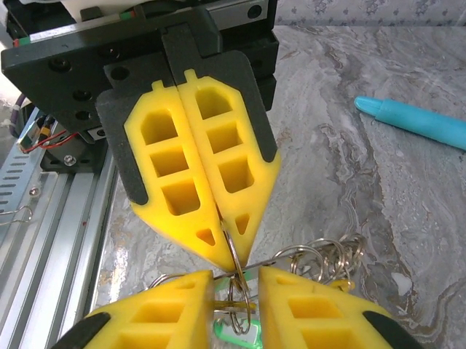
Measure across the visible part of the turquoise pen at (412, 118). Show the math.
Real size ≈ 3.2 cm
Edges: (408, 130), (416, 107)
Apparent size = √((416 - 408)² + (130 - 107)²) = 24 px
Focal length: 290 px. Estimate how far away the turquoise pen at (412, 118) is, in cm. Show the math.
Depth = focal length · real size / apparent size = 290 · 3.2 / 24 = 38.7 cm
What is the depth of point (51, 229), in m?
0.294
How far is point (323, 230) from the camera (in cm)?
30.5
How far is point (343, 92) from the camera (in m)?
0.455
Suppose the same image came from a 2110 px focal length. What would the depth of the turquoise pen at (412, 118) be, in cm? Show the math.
Depth = focal length · real size / apparent size = 2110 · 3.2 / 24 = 281.3 cm
